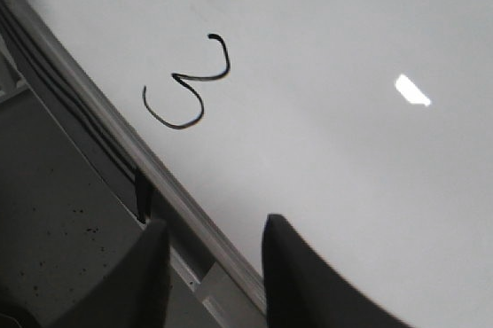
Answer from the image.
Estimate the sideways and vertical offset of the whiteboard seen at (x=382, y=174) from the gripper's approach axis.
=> right: 10.5 cm and down: 5.2 cm
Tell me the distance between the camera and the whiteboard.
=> 27.7 cm
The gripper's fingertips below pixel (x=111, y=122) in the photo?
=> yes
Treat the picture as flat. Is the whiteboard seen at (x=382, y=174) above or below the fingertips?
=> above
